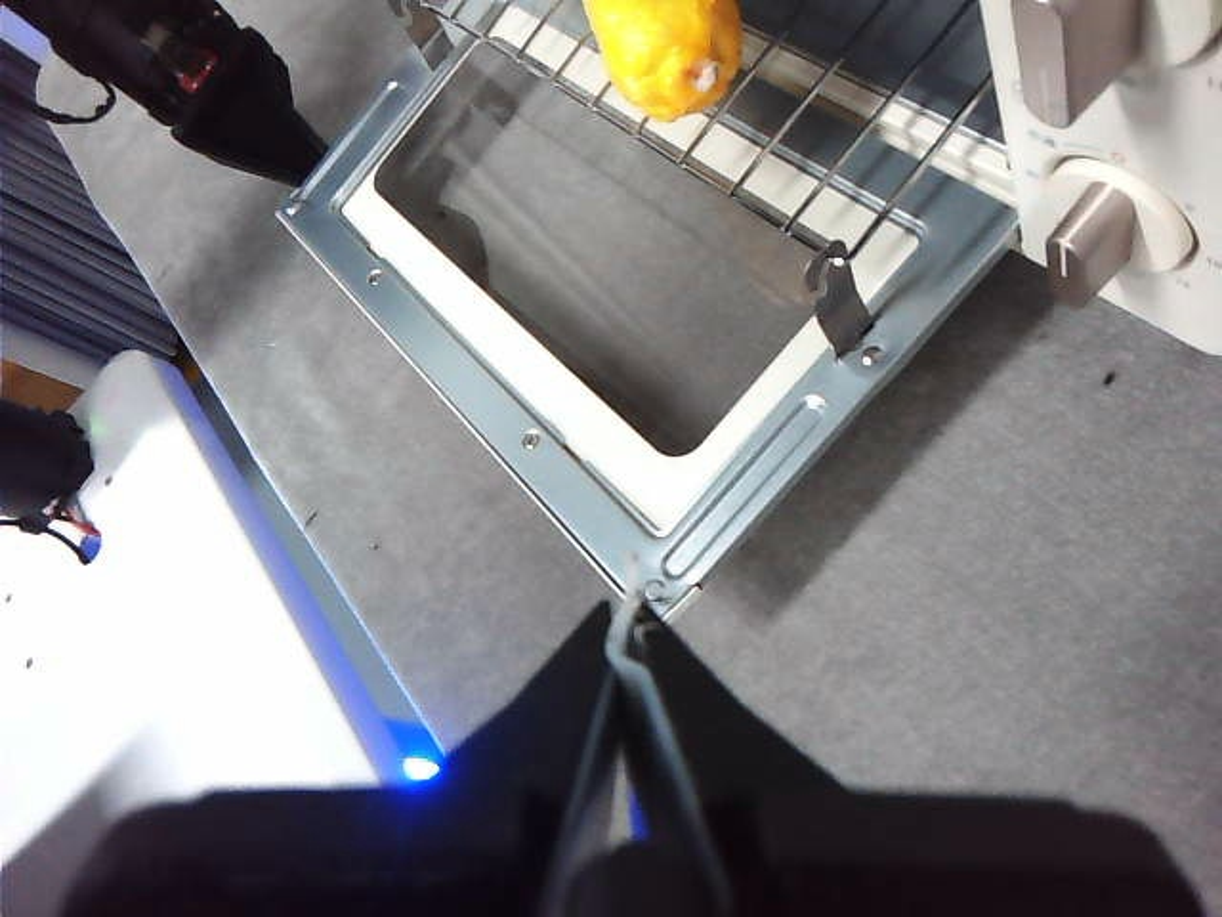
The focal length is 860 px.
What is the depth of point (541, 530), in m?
0.348
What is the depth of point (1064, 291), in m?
0.212
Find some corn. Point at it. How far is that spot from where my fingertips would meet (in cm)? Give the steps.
Where the fingertips would meet: at (625, 621), depth ≈ 13.4 cm
Corn: at (665, 48), depth ≈ 24.3 cm
Forward = object depth − fingertip depth = 24.3 − 13.4 = 10.9 cm
Right of the fingertips ≈ 1.1 cm
Down from the fingertips ≈ -14.1 cm
Distance = √(forward² + right² + down²) = √(10.9² + 1.1² + (-14.1)²) = 17.9 cm
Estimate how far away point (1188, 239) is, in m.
0.191
